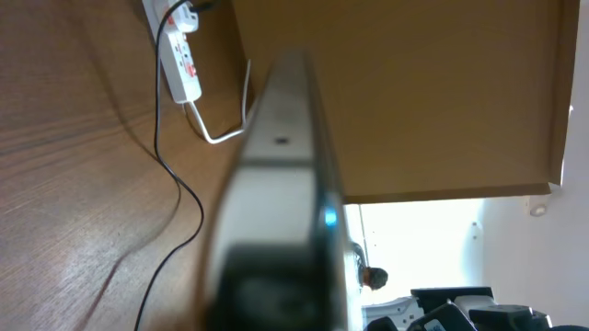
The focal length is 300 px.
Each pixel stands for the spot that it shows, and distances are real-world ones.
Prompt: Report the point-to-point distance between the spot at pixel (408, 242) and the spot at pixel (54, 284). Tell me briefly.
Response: 290.5 cm

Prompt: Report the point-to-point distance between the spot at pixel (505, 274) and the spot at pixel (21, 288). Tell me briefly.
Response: 329.5 cm

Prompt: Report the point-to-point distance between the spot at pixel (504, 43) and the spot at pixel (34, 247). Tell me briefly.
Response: 93.9 cm

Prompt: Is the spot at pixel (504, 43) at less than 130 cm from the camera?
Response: Yes.

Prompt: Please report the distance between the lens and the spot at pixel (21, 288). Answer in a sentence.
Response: Its depth is about 24.1 cm.

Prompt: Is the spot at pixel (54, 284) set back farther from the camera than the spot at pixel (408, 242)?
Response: No.

